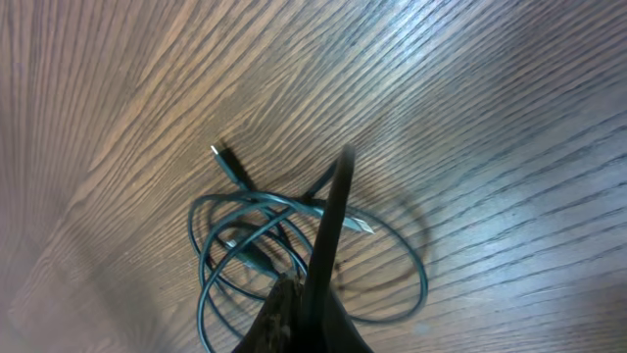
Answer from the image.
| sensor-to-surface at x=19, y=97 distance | 0.30 metres. |
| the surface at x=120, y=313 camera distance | 0.44 metres. |
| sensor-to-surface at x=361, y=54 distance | 0.16 metres. |
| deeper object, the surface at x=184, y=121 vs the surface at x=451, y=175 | The surface at x=184, y=121. |
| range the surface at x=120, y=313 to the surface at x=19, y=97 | 0.30 metres. |
